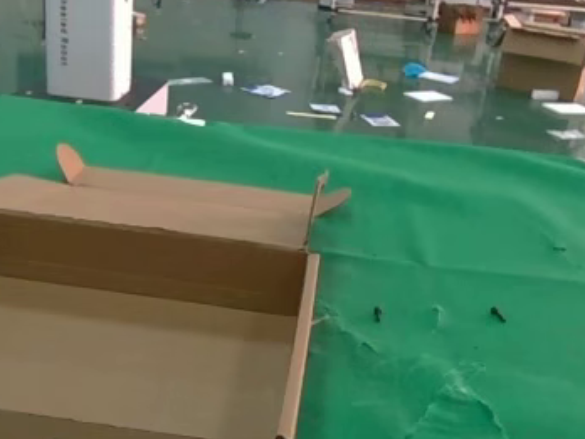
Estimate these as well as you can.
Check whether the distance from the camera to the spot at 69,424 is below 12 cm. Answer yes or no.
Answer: No.
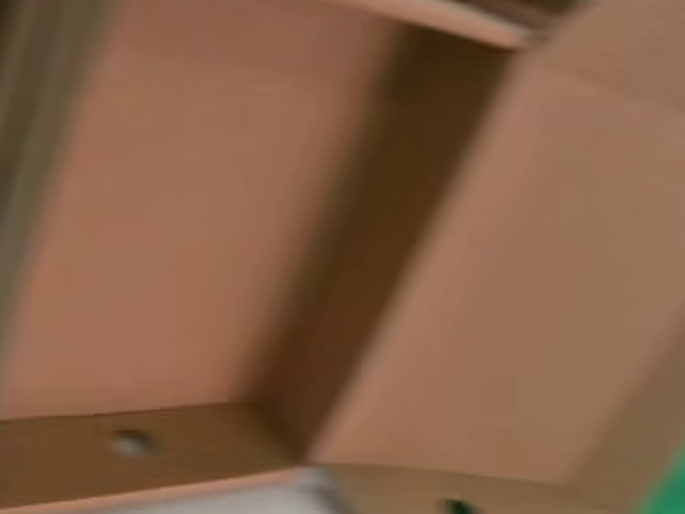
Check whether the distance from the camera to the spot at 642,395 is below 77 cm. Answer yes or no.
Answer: Yes.
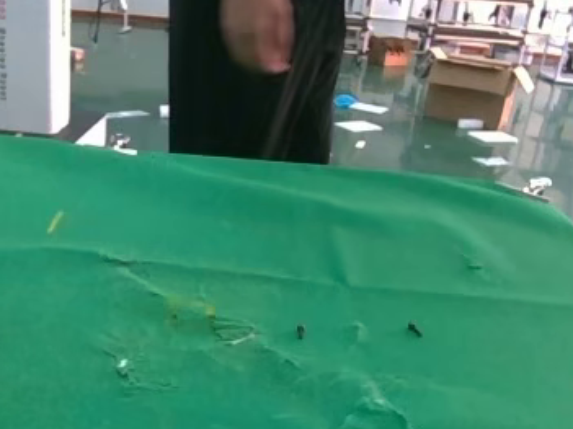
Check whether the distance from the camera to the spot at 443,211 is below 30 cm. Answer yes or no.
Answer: No.
